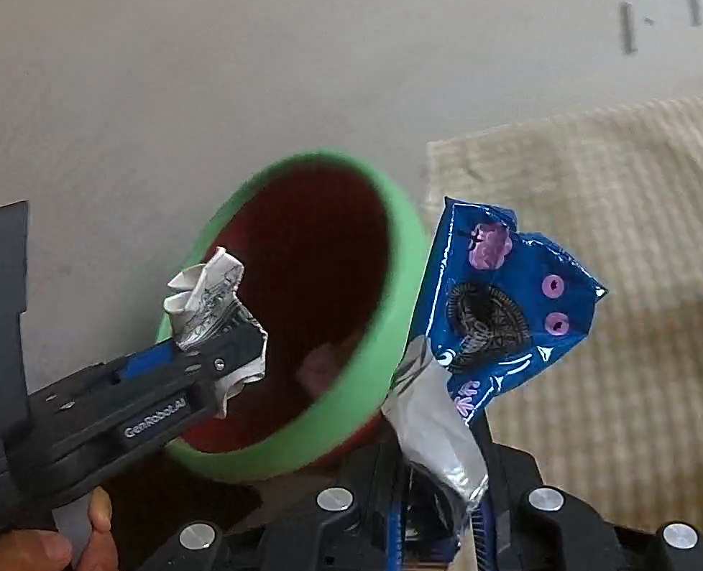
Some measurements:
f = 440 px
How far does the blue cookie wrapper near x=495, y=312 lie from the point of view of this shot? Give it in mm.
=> 118 mm
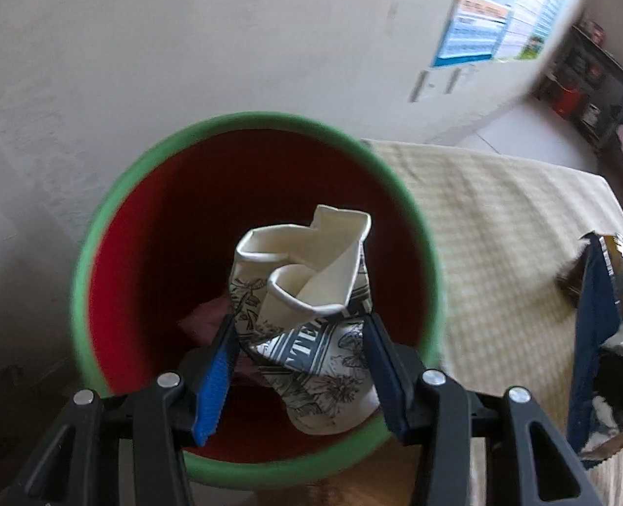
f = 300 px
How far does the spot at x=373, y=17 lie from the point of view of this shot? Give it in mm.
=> 321 mm
